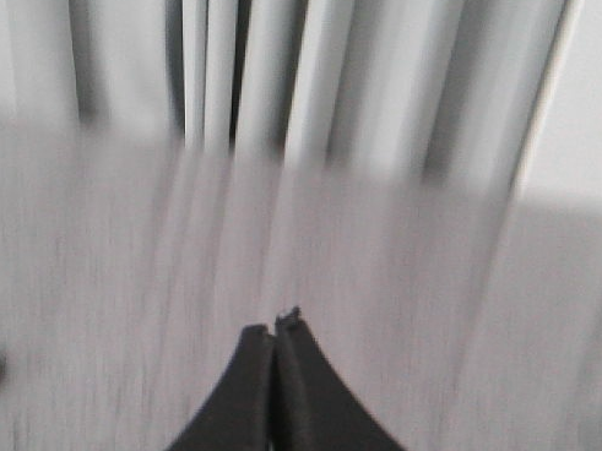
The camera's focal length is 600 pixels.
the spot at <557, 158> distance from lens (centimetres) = 71.2
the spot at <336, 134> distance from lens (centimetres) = 70.0
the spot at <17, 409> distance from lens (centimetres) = 24.6
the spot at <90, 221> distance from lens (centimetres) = 42.4
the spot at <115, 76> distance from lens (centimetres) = 66.4
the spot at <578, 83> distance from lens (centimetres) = 68.2
